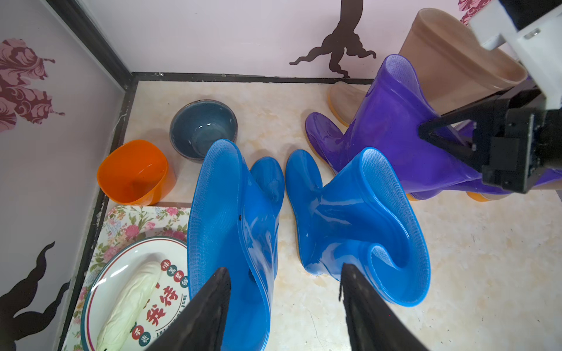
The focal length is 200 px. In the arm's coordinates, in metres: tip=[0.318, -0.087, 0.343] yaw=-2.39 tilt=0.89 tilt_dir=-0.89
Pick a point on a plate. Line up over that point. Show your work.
Plate: at (164, 250)
Spot straight below the gripper: (270, 266)
Gap right in the picture: about -0.203 m
Gap up in the picture: about 0.027 m
Picture right, in the arm's axes = (cos(yaw), sin(yaw)) = (cos(-2.39), sin(-2.39)) = (-0.731, -0.683)
Picture up, in the arm's axes = (-sin(yaw), cos(yaw)) = (0.683, -0.731)
Move = gap right * picture right + gap up * picture up = -0.203 * (-0.731, -0.683) + 0.027 * (0.683, -0.731) = (0.167, 0.119) m
Target = tip + move = (0.318, -0.087) + (0.167, 0.119) = (0.485, 0.032) m
Distance to move = sqrt(0.167^2 + 0.119^2) = 0.205 m
Lined up already (within 0.02 m)? 0.205 >= 0.02, so no
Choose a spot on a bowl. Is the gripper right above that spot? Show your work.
Bowl: at (205, 122)
Spot straight below the gripper: (270, 266)
Gap right in the picture: about -0.159 m
Gap up in the picture: about 0.292 m
Picture right, in the arm's axes = (cos(yaw), sin(yaw)) = (cos(-2.39), sin(-2.39)) = (-0.731, -0.683)
Picture up, in the arm's axes = (-sin(yaw), cos(yaw)) = (0.683, -0.731)
Move = gap right * picture right + gap up * picture up = -0.159 * (-0.731, -0.683) + 0.292 * (0.683, -0.731) = (0.316, -0.105) m
Target = tip + move = (0.318, -0.087) + (0.316, -0.105) = (0.634, -0.192) m
Distance to move = sqrt(0.316^2 + (-0.105)^2) = 0.333 m
Lined up (within 0.02 m)? 0.333 >= 0.02, so no
